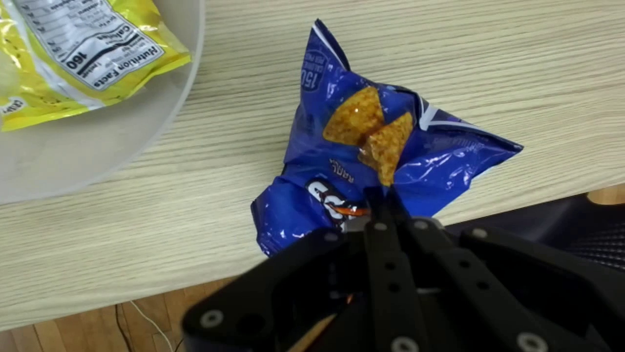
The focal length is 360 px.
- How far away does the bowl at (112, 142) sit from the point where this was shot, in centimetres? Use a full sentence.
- The camera is separated from the bowl at (112, 142) by 22.5 centimetres.
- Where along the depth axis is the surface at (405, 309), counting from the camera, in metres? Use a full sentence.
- The distance from the camera to the surface at (405, 309) is 0.080 metres.
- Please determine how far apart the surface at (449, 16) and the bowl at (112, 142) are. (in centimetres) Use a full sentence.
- As the crow flies, the surface at (449, 16) to the bowl at (112, 142) is 27.3 centimetres.
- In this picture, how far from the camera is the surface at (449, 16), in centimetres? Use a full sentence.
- The camera is separated from the surface at (449, 16) by 29.8 centimetres.
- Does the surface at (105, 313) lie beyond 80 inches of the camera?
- Nope.
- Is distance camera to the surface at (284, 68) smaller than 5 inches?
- Nope.
